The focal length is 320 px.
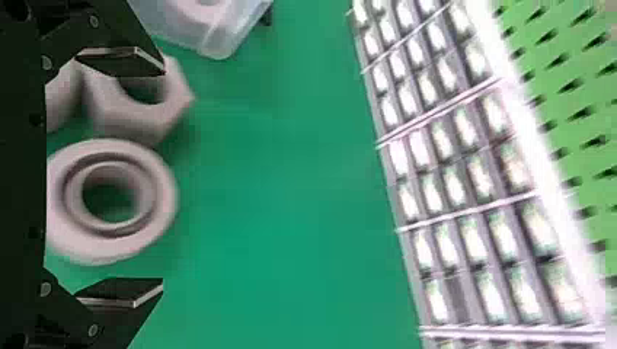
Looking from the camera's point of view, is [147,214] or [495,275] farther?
[495,275]

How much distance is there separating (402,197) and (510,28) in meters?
0.382

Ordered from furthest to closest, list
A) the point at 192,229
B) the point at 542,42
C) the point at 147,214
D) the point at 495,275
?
the point at 542,42 > the point at 495,275 > the point at 192,229 > the point at 147,214

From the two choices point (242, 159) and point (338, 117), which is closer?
point (242, 159)

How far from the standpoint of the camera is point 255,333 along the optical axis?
341mm

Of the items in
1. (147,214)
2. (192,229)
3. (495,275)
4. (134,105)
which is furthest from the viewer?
(495,275)

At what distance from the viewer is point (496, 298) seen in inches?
16.54

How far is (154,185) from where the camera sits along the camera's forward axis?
277 mm

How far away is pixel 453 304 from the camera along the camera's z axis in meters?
0.467

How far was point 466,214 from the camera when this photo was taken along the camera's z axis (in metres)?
0.463

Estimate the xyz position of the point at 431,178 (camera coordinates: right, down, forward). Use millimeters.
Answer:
(197, 1, 509)

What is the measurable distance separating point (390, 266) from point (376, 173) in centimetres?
16.5

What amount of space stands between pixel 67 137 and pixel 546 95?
0.679 meters

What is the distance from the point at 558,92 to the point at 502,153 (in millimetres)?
206

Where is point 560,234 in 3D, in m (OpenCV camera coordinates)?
(0.315, 0.072, 0.390)

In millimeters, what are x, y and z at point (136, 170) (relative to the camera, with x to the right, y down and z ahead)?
(-152, -6, 273)

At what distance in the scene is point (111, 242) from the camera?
0.785 feet

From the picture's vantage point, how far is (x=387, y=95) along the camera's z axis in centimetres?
60.0

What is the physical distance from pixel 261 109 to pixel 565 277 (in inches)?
17.24

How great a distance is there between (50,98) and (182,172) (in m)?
0.134

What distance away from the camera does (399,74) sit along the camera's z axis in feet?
1.907

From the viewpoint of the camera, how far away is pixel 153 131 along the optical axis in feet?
0.991

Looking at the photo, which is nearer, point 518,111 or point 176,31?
point 176,31
